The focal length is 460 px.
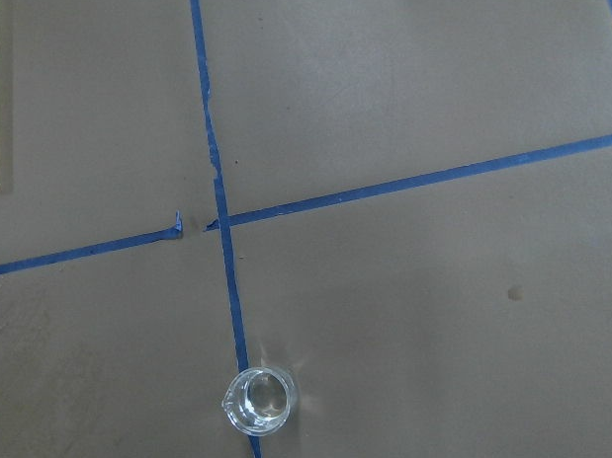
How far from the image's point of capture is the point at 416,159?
16.76 inches

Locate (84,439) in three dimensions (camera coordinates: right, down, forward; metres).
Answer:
(-0.202, 0.192, 0.414)

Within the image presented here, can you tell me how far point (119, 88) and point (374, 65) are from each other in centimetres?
26.7

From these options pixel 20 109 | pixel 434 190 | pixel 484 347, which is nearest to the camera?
pixel 484 347

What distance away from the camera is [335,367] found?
0.40 m

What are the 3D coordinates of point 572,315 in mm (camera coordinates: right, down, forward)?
(223, 72, 383)

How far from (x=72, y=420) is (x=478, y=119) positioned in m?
0.47

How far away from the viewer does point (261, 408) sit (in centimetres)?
39.3

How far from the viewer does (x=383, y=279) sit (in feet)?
1.34

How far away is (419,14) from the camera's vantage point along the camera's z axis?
45.4 cm

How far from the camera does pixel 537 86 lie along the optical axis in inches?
16.72

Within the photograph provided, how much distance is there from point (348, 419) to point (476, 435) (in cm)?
10.4

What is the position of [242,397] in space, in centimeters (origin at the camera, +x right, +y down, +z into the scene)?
(-5.2, 14.0, 37.9)

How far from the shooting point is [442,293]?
0.40m

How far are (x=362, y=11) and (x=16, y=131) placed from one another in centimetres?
38.7

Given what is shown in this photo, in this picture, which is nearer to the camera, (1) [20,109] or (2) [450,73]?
(2) [450,73]

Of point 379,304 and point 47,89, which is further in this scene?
point 47,89

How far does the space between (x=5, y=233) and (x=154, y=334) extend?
196 millimetres

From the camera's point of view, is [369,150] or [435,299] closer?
[435,299]

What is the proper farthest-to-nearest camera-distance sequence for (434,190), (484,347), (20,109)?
(20,109) > (434,190) > (484,347)

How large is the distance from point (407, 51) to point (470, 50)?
0.06 metres

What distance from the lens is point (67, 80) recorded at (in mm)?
493

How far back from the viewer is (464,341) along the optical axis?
0.39m
